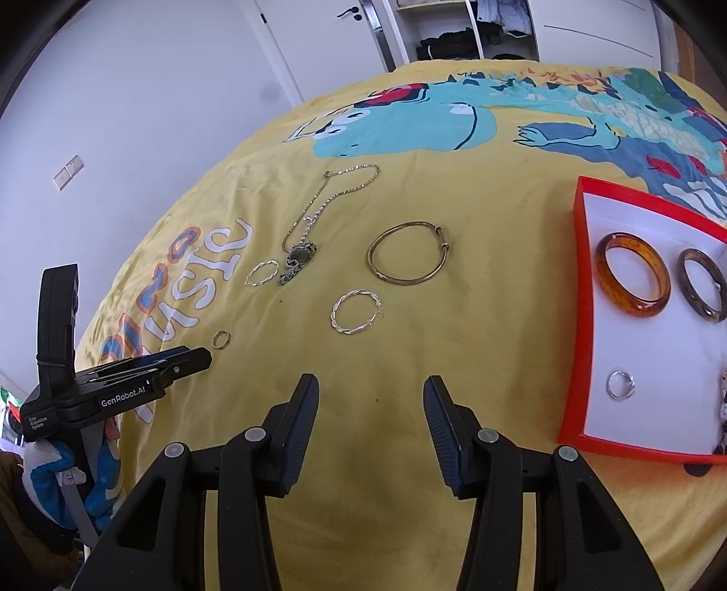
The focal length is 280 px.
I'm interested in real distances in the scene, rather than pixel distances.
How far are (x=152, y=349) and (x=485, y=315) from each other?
342 mm

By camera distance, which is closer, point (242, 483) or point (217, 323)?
point (242, 483)

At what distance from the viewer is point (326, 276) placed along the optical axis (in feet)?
0.798

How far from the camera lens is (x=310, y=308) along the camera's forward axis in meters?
0.226

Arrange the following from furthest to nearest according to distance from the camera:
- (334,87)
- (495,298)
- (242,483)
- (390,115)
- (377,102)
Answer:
(334,87), (377,102), (390,115), (495,298), (242,483)

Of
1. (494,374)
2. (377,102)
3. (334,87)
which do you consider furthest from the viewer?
(334,87)

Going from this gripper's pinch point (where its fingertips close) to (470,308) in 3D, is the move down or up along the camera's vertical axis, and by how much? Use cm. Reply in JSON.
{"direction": "up", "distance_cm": 3.7}

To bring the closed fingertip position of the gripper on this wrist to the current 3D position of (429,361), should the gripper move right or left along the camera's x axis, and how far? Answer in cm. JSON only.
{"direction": "right", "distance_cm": 3.5}

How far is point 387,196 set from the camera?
277mm

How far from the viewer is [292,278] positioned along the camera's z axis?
257 millimetres

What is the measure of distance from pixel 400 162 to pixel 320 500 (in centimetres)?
34.6

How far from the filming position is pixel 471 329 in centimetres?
17.1

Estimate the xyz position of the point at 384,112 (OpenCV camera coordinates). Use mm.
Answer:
(28, -399, 463)

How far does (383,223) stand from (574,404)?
0.711ft

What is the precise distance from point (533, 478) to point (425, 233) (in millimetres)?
207

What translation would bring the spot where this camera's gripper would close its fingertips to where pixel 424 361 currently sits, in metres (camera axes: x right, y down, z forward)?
(0.032, -0.004, 0.041)

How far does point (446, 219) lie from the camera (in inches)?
9.17

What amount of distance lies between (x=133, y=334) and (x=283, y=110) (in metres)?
2.261

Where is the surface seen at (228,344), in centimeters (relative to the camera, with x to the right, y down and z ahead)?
(-12.9, 3.2, 23.1)

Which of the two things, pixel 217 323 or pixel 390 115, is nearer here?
pixel 217 323

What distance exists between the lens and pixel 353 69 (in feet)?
4.549

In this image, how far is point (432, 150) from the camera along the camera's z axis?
12.15 inches

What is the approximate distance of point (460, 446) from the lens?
7.3 centimetres

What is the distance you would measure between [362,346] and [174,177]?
5.380ft

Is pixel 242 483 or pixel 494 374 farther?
pixel 494 374

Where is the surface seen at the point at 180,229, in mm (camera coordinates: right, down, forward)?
(-383, -162, 454)

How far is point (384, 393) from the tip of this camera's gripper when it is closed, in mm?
40
